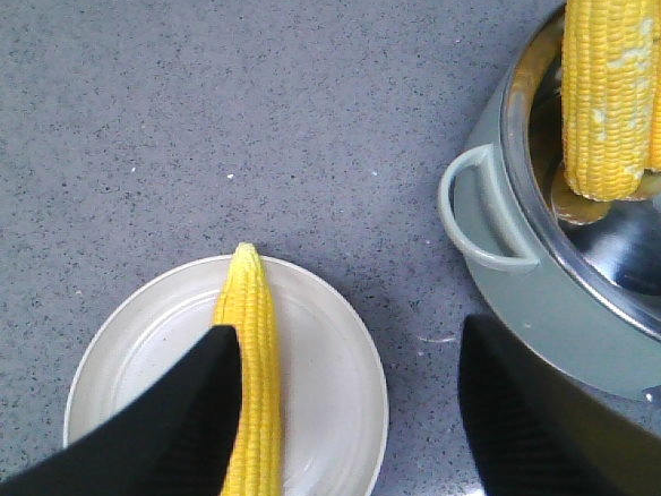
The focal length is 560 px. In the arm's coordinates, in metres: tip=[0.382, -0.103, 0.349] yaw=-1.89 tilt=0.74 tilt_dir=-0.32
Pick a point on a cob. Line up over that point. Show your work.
Cob: pixel (252, 482)
Going straight down, the gripper lands at: (339, 406)
Error right in the picture ≈ -0.048 m
Error up in the picture ≈ -0.041 m
Picture right, in the arm's axes = (cos(yaw), sin(yaw)) = (cos(-1.89), sin(-1.89)) = (-0.314, -0.949)
Picture up, in the arm's axes = (-sin(yaw), cos(yaw)) = (0.949, -0.314)
Move = error right * picture right + error up * picture up = -0.048 * (-0.314, -0.949) + (-0.041) * (0.949, -0.314) = (-0.024, 0.058) m
New position = tip + move = (0.382, -0.103) + (-0.024, 0.058) = (0.358, -0.045) m
Length of the move = sqrt((-0.024)^2 + 0.058^2) = 0.063 m
Lined up before the move (within 0.02 m)? 0.063 >= 0.02, so no
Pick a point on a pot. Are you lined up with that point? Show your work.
Pot: pixel (609, 288)
Going straight down, the gripper lands at: (339, 406)
Error right in the picture ≈ 0.129 m
Error up in the picture ≈ 0.050 m
Picture right, in the arm's axes = (cos(yaw), sin(yaw)) = (cos(-1.89), sin(-1.89)) = (-0.314, -0.949)
Picture up, in the arm's axes = (-sin(yaw), cos(yaw)) = (0.949, -0.314)
Move = error right * picture right + error up * picture up = 0.129 * (-0.314, -0.949) + 0.050 * (0.949, -0.314) = (0.007, -0.138) m
New position = tip + move = (0.382, -0.103) + (0.007, -0.138) = (0.389, -0.241) m
Length of the move = sqrt(0.007^2 + (-0.138)^2) = 0.138 m
Lined up (within 0.02 m)? 0.138 >= 0.02, so no
